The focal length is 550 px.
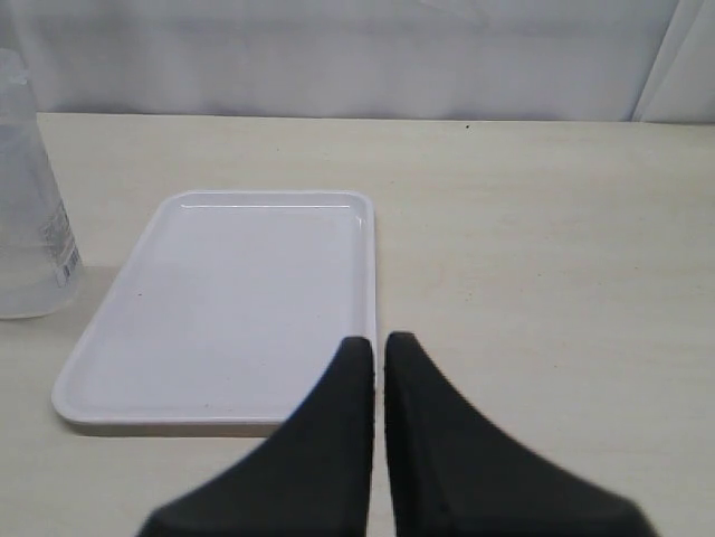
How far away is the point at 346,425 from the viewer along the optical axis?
0.08 meters

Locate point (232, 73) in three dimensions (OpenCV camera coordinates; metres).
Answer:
(-0.139, -0.195, 0.625)

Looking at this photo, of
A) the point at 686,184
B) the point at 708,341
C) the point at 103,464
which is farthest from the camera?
the point at 686,184

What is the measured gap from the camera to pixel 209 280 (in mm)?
410

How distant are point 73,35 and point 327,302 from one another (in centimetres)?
44.3

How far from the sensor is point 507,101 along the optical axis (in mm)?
645

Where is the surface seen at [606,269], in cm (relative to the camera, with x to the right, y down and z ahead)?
(19.5, 1.8, 43.3)

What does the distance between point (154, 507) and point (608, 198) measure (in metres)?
0.45

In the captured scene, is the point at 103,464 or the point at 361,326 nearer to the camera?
the point at 103,464

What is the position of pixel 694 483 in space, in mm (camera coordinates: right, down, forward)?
(176, 123, 288)

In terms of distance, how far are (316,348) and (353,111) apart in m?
0.37

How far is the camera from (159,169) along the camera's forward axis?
0.55 m

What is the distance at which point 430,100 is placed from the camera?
2.113ft

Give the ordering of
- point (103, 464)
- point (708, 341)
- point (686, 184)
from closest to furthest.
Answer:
point (103, 464) → point (708, 341) → point (686, 184)

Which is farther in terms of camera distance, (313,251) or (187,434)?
(313,251)

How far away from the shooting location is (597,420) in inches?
12.54

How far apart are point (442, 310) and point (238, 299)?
0.15 metres

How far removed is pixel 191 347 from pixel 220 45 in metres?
0.38

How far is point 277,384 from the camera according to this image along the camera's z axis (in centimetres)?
33.4

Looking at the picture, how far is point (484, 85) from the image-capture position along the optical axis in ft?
2.08

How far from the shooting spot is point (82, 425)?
12.15 inches

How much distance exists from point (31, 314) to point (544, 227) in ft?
1.31
